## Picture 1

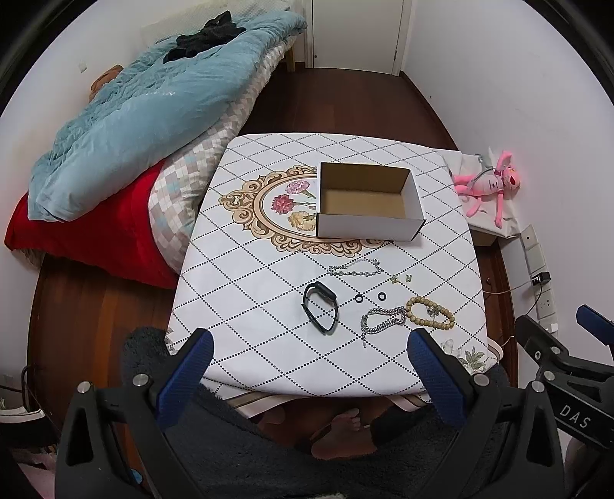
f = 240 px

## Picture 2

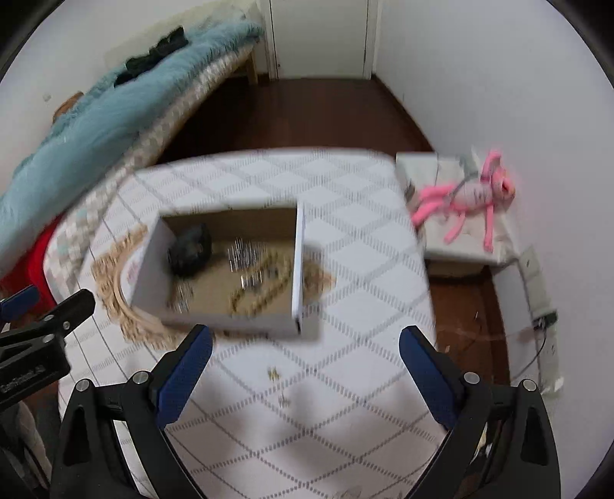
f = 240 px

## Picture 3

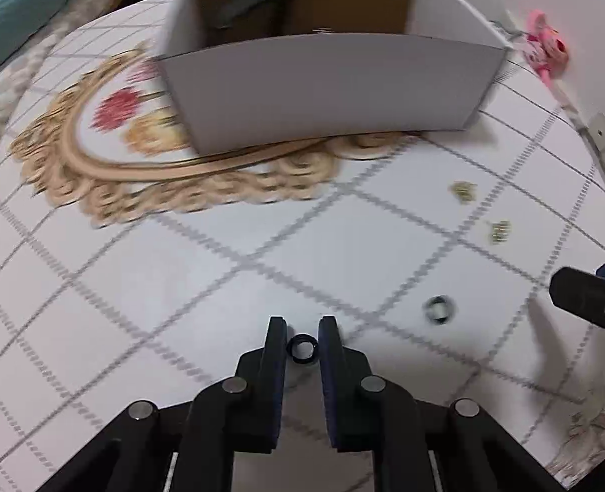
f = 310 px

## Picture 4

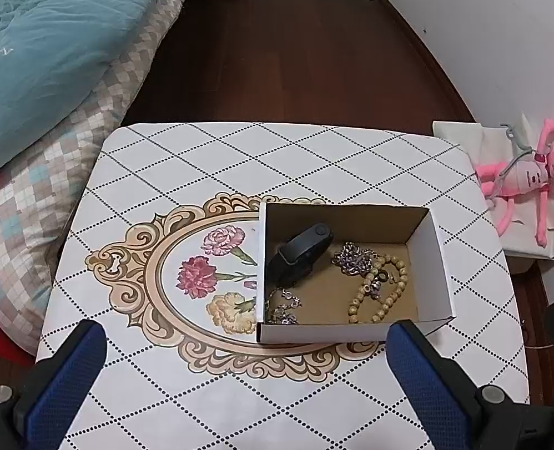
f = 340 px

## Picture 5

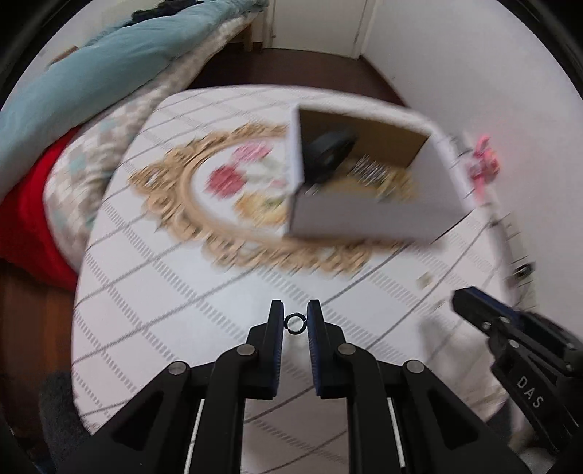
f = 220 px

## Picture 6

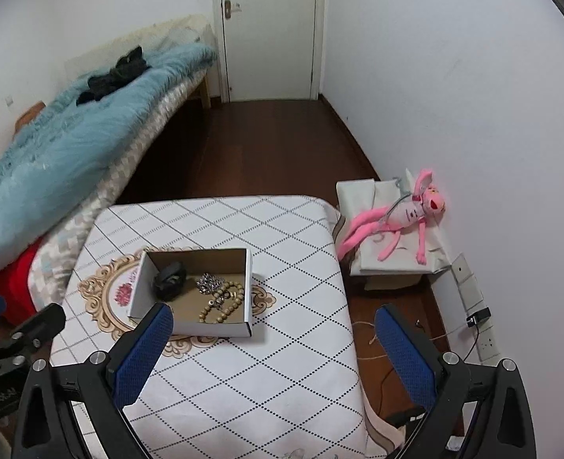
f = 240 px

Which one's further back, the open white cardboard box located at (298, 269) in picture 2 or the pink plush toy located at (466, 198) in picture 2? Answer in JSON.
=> {"result": "pink plush toy"}
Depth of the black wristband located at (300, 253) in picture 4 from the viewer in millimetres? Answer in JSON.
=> {"result_mm": 310}
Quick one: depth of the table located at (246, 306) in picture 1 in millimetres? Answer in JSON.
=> {"result_mm": 351}
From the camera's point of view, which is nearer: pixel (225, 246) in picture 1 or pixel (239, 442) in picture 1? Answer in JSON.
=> {"result": "pixel (239, 442) in picture 1"}
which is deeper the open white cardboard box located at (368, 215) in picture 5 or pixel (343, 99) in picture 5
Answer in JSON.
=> {"result": "pixel (343, 99) in picture 5"}
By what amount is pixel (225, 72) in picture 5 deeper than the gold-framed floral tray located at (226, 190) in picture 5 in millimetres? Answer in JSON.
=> {"result_mm": 917}
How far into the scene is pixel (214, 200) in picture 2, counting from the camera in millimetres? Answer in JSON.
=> {"result_mm": 336}
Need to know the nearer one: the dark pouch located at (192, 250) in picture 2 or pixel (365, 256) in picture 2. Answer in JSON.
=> {"result": "dark pouch located at (192, 250) in picture 2"}
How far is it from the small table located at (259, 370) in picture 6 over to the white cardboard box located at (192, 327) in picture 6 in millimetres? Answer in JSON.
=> {"result_mm": 113}
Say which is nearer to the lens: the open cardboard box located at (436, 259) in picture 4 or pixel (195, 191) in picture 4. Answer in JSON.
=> {"result": "open cardboard box located at (436, 259) in picture 4"}
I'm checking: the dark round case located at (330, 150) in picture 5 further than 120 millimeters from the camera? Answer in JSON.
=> {"result": true}
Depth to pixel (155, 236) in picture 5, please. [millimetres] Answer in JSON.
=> {"result_mm": 191}
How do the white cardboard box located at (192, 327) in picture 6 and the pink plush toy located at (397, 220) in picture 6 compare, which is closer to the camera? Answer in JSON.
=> {"result": "white cardboard box"}
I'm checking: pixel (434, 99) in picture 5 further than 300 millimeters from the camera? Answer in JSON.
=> {"result": true}
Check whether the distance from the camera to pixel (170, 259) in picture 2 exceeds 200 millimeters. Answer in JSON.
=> {"result": true}
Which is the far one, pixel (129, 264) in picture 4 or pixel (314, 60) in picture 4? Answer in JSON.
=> {"result": "pixel (314, 60) in picture 4"}
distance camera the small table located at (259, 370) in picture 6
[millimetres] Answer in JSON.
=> {"result_mm": 302}
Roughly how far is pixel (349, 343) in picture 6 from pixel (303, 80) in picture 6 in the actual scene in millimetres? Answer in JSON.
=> {"result_mm": 2230}
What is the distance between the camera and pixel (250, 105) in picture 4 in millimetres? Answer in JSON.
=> {"result_mm": 1156}
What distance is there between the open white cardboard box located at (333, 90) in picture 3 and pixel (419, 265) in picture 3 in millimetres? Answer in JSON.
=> {"result_mm": 92}
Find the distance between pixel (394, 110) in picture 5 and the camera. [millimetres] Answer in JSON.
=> {"result_mm": 343}
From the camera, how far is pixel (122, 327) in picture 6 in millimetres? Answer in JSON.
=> {"result_mm": 323}
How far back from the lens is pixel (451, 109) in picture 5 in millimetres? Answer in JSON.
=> {"result_mm": 700}
